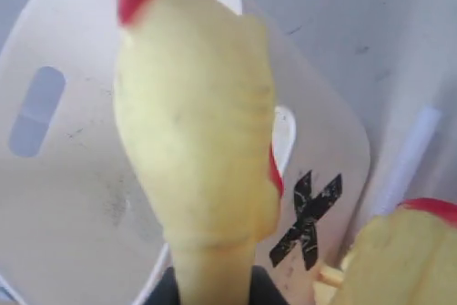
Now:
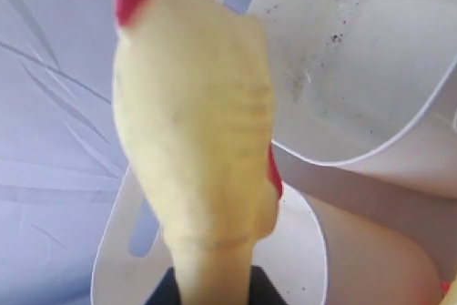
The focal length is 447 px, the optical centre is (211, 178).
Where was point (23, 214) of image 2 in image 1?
out of view
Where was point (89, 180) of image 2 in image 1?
out of view
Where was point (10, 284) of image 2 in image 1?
out of view
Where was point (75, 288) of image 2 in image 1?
out of view
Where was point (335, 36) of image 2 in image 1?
hidden
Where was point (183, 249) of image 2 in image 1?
moved
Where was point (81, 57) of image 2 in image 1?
out of view
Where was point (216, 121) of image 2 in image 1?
moved
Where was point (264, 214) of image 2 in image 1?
moved
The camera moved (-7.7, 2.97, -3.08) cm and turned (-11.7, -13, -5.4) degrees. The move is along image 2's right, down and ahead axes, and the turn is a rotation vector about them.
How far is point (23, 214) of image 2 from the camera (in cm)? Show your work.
In image 1: out of view, so can't triangulate
Estimated depth ≈ 55.3 cm
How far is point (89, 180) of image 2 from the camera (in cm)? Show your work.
In image 1: out of view, so can't triangulate
Estimated depth ≈ 57.1 cm
